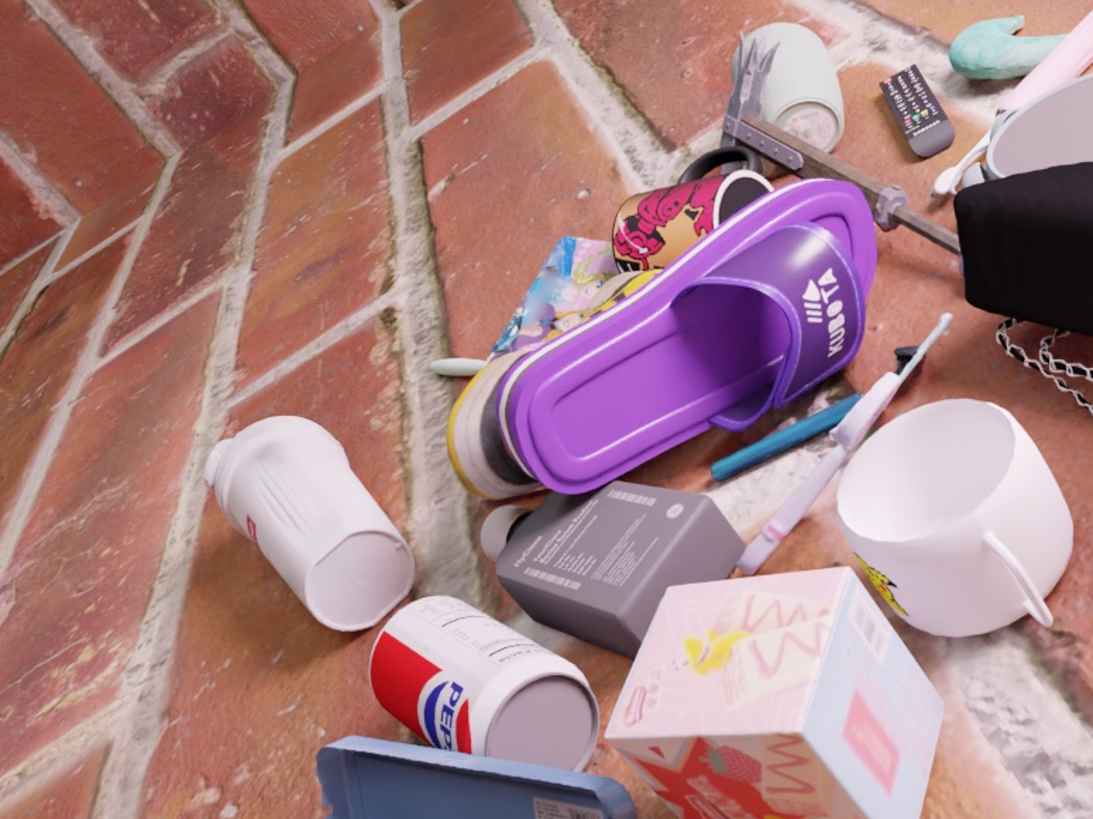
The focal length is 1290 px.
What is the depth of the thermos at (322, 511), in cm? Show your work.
Edges: (243, 429), (380, 621)
Actual size parallel to the image plane ≈ 16.5 cm
Apparent size = √((380 − 243)² + (621 − 429)²) = 236 px
Depth = focal length × actual size ÷ apparent size = 1290 × 16.5 ÷ 236 = 90.2 cm
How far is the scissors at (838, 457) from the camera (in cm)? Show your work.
Edges: (942, 314), (741, 574)
Actual size parallel to the image plane ≈ 16.4 cm
Apparent size = √((942 − 741)² + (574 − 314)²) = 329 px
Depth = focal length × actual size ÷ apparent size = 1290 × 16.4 ÷ 329 = 64.3 cm
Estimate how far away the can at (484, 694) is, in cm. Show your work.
Edges: (377, 635), (591, 757)
Actual size parallel to the image plane ≈ 12.6 cm
Apparent size = √((591 − 377)² + (757 − 635)²) = 246 px
Depth = focal length × actual size ÷ apparent size = 1290 × 12.6 ÷ 246 = 66.1 cm
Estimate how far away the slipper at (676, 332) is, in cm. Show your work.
Edges: (523, 469), (875, 225)
Actual size parallel to the image plane ≈ 24.4 cm
Apparent size = √((875 − 523)² + (469 − 225)²) = 428 px
Depth = focal length × actual size ÷ apparent size = 1290 × 24.4 ÷ 428 = 73.5 cm
